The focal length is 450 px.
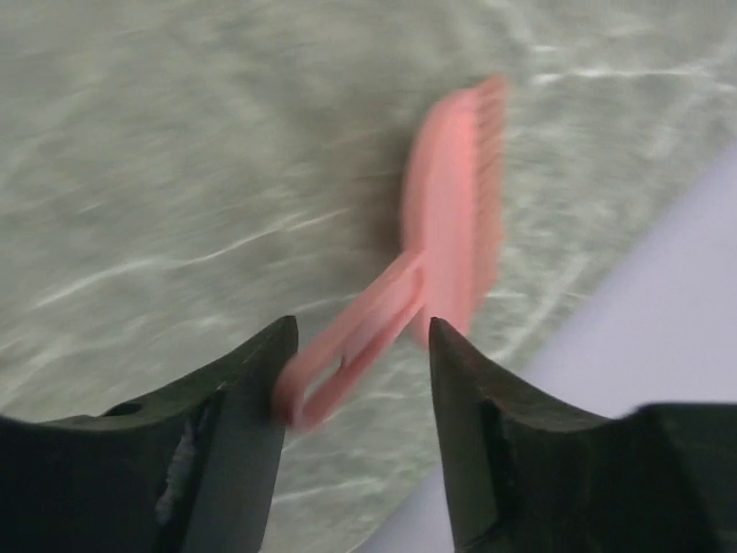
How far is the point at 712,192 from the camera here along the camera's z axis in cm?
38.9

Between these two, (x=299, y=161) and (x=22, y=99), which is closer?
(x=22, y=99)

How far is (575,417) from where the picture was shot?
0.07 meters

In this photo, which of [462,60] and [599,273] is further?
[599,273]

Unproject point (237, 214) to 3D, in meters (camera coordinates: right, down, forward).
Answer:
(-0.059, -0.025, 0.193)

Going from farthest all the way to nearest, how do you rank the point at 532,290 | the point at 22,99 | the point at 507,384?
1. the point at 532,290
2. the point at 22,99
3. the point at 507,384

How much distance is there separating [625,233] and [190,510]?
36.1cm

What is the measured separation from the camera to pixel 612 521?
4.2cm

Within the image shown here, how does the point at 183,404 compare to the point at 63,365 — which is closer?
the point at 183,404

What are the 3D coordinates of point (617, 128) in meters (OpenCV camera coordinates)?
(0.159, -0.096, 0.295)

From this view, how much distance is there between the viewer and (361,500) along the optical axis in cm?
31.2

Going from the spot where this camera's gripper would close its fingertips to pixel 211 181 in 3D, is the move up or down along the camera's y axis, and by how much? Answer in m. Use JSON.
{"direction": "up", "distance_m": 0.056}

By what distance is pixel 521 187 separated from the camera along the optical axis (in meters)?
0.27

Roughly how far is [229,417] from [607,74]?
0.29m

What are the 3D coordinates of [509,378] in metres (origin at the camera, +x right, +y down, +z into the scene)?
(0.029, 0.022, 0.097)

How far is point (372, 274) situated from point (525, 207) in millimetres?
111

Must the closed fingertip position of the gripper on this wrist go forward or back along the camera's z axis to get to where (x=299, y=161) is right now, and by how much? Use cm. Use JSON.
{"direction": "forward", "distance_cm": 4.8}

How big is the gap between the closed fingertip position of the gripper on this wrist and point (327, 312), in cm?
8.9

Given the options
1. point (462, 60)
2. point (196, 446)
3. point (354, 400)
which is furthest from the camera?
point (354, 400)

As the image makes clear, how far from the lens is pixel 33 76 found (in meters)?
0.14

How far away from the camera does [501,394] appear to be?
0.09m

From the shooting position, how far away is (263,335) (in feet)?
0.42

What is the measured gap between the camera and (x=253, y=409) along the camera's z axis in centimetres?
10.4

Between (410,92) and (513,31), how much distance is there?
0.218 ft

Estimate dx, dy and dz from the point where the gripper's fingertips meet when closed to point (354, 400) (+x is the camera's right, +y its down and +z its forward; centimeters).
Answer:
(-0.8, 5.7, 12.1)

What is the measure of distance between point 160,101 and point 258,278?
0.08 metres

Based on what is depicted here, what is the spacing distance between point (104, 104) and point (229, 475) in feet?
0.45
